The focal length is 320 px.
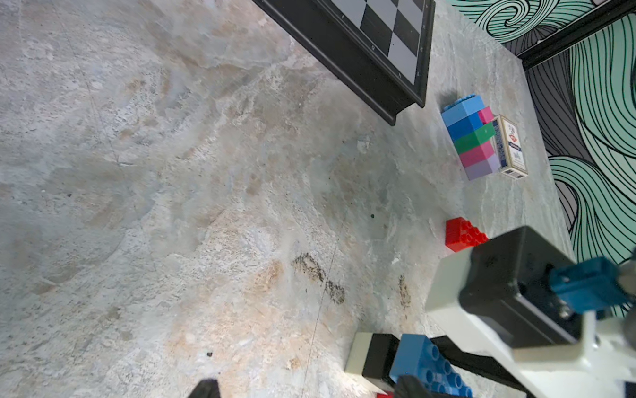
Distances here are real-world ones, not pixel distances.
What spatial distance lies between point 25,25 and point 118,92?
5.4 centimetres

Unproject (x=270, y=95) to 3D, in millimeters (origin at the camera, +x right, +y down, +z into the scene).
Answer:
(-42, -82, 275)

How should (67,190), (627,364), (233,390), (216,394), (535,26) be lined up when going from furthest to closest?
(535,26), (233,390), (67,190), (627,364), (216,394)

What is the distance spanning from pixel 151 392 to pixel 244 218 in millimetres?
112

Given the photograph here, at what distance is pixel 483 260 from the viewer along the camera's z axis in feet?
0.463

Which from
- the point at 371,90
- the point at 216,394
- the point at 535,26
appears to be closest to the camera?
the point at 216,394

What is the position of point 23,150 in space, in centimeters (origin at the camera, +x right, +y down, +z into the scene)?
(-15.6, -2.4, 16.2)

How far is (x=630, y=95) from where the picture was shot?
2.147 ft

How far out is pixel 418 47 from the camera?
0.375 m

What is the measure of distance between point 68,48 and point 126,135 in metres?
0.057

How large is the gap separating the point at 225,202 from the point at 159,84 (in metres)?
0.088

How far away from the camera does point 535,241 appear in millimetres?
135

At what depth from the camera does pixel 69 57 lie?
0.187 meters

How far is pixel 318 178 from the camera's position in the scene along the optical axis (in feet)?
0.928

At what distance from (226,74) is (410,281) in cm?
24.7

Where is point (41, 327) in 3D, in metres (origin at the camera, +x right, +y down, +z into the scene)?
(-0.135, 0.059, 0.148)

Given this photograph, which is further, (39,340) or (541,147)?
(541,147)

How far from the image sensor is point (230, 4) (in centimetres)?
27.6

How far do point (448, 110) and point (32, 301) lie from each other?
46.5cm

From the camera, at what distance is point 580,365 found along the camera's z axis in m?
0.118

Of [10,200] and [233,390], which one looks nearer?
[10,200]

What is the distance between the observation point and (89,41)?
0.197 m

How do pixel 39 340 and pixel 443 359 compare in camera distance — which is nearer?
pixel 39 340
